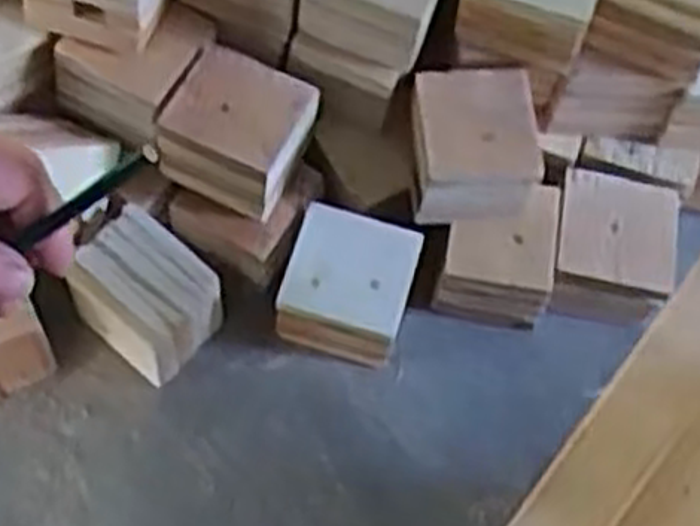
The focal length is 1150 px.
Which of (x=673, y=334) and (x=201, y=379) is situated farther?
(x=201, y=379)

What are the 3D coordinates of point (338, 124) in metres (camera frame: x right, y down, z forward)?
(-0.009, -0.113, 0.933)

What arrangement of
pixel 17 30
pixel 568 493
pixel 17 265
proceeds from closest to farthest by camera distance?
pixel 17 265 → pixel 568 493 → pixel 17 30

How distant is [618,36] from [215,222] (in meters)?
0.34

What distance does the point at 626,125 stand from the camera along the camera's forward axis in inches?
37.90

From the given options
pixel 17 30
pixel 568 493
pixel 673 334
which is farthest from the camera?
pixel 17 30

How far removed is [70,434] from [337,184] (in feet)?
0.92

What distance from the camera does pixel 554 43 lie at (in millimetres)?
855

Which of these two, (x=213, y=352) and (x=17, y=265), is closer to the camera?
(x=17, y=265)

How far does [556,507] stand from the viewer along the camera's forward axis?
0.62 m

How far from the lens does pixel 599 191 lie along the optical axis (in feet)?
3.15

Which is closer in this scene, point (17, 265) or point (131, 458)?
point (17, 265)

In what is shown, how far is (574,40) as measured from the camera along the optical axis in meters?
0.85

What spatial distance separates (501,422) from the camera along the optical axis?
914 millimetres

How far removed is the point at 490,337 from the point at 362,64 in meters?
0.26

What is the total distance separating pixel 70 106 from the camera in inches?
34.18

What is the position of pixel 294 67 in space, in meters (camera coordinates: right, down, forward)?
(-0.044, -0.153, 0.894)

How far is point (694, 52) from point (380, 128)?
24.9 centimetres

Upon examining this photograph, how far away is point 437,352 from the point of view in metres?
0.95

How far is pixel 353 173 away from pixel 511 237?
0.14 meters

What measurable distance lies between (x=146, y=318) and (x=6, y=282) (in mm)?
373

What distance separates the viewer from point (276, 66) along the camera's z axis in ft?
2.89

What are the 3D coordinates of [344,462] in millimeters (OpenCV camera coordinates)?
(-4, 150, 877)
